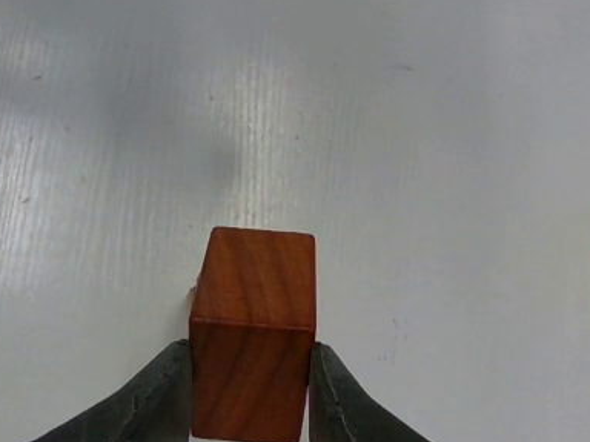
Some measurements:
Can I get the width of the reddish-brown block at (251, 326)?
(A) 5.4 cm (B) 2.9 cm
(B)
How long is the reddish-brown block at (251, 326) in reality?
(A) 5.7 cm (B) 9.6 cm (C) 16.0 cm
(A)
